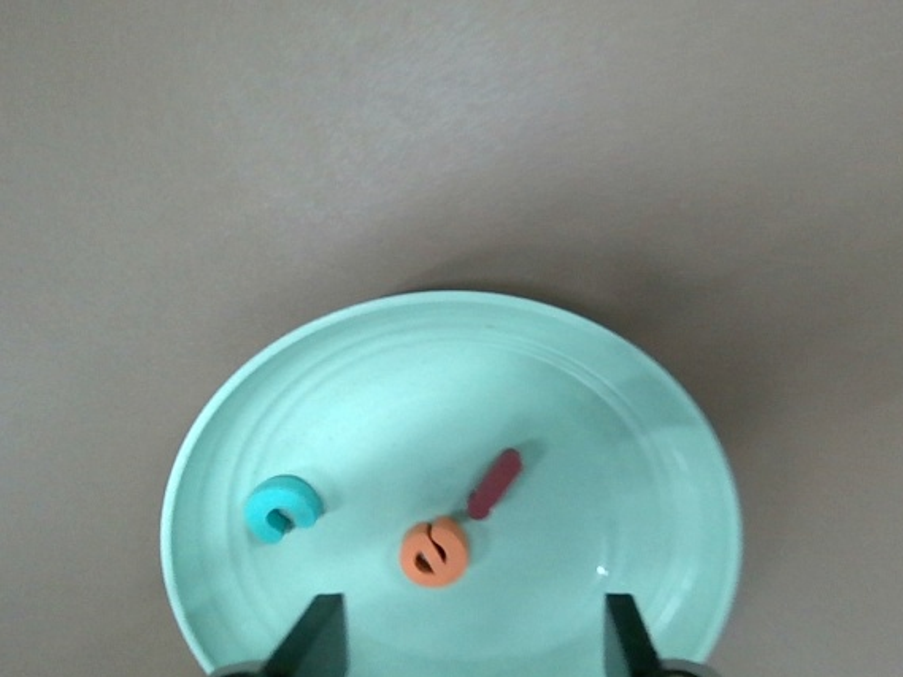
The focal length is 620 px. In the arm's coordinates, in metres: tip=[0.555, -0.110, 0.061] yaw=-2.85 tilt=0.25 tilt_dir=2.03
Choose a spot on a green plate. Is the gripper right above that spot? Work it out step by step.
Green plate: pixel (392, 397)
Where the gripper would land: (476, 510)
Offset right in the image ≈ -0.027 m
Offset up in the image ≈ 0.040 m
Image right, in the arm's axes = (cos(yaw), sin(yaw)) = (cos(-2.85), sin(-2.85)) = (-0.958, -0.287)
Image up, in the arm's axes = (-sin(yaw), cos(yaw)) = (0.287, -0.958)
Move = offset right × image right + offset up × image up = -0.027 × (-0.958, -0.287) + 0.040 × (0.287, -0.958) = (0.037, -0.031) m
Target = tip + move = (0.555, -0.110) + (0.037, -0.031) = (0.592, -0.141) m
Length of the move = √(0.037² + (-0.031)²) = 0.048 m
Lined up (within 0.02 m)? 0.048 ≥ 0.02, so no
